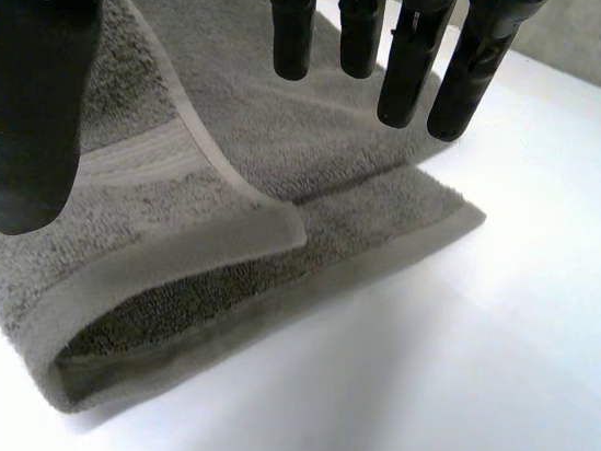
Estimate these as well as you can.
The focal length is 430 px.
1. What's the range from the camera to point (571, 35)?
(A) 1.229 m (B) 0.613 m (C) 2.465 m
B
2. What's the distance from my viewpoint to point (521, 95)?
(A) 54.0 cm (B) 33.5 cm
A
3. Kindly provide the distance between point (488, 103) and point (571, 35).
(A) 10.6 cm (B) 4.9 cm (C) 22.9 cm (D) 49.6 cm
C
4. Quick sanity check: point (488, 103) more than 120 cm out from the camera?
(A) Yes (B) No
B
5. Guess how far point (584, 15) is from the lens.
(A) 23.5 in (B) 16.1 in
A
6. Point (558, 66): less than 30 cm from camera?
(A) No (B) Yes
A
